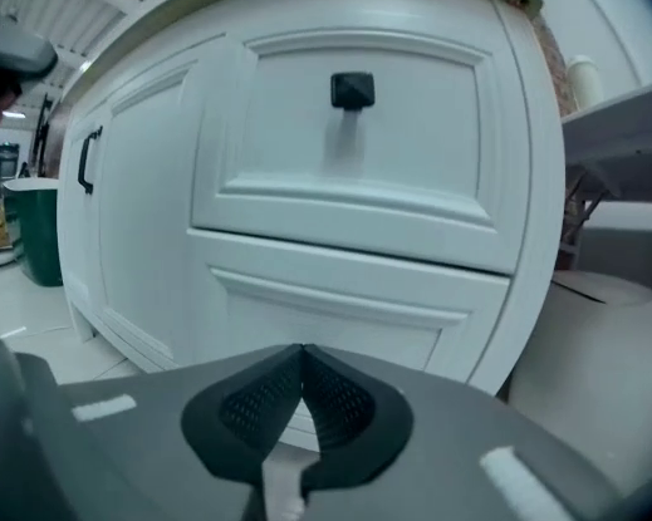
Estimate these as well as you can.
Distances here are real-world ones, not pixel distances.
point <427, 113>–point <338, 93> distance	6.6 cm
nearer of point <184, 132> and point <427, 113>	point <427, 113>
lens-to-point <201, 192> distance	14.4 cm
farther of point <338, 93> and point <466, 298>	point <466, 298>
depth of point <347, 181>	12.8 cm
